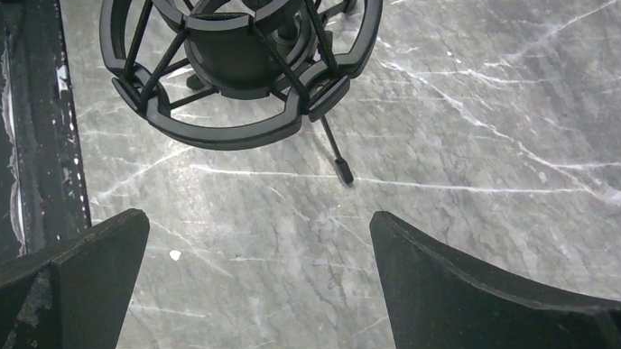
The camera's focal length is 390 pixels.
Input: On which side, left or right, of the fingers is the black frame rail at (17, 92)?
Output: left
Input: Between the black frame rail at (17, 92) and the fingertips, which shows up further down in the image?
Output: the fingertips
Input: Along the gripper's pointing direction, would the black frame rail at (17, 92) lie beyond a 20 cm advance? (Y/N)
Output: Y
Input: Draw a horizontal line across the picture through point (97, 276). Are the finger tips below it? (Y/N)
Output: N
